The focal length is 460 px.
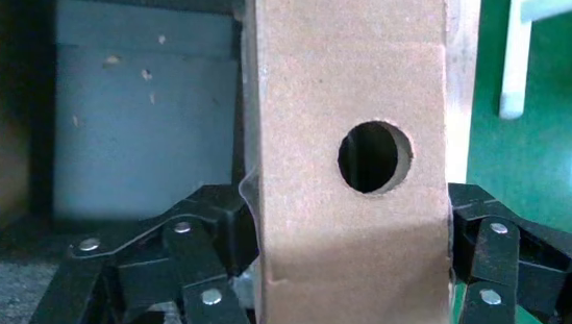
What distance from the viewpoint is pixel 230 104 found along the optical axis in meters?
0.450

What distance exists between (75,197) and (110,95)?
0.102 m

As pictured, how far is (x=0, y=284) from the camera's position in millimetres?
348

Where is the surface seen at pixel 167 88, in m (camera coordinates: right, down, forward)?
(-0.112, -0.070, 0.438)

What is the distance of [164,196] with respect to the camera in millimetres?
454

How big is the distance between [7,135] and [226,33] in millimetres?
215

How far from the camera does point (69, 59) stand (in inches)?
16.56

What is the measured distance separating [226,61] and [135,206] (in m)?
0.165

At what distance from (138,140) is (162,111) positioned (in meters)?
0.035

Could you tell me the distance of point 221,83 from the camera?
17.52 inches

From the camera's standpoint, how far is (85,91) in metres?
0.427

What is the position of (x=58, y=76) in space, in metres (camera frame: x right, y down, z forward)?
(-0.205, -0.078, 0.423)

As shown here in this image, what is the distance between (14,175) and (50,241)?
7.8cm

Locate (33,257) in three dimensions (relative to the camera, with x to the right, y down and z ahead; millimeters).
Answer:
(-191, 73, 358)

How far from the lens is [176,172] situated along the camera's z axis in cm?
45.2

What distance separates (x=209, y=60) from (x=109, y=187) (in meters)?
0.153

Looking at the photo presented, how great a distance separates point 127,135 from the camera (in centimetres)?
43.9

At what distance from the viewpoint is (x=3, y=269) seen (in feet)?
1.138
